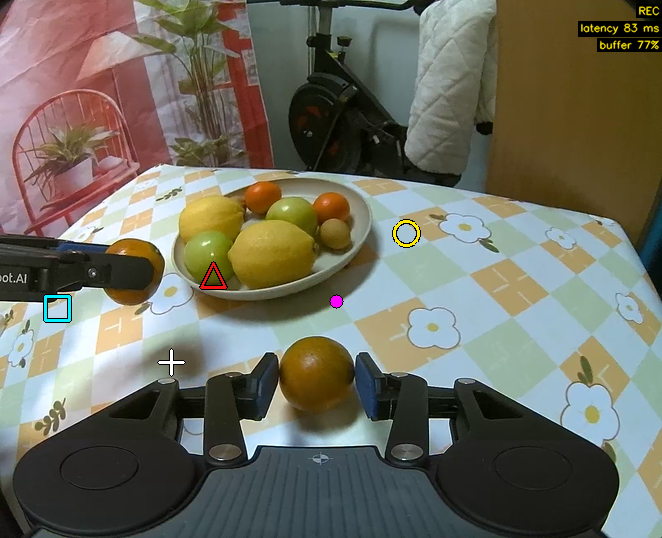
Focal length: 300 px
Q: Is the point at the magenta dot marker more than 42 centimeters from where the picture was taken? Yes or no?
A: no
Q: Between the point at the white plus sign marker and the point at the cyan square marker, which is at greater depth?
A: I think the point at the cyan square marker.
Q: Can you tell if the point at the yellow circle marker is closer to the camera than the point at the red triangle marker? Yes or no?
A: no
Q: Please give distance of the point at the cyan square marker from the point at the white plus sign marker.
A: ~22.0 centimeters
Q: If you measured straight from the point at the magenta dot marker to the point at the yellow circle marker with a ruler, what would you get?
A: My estimate is 11.3 centimeters.
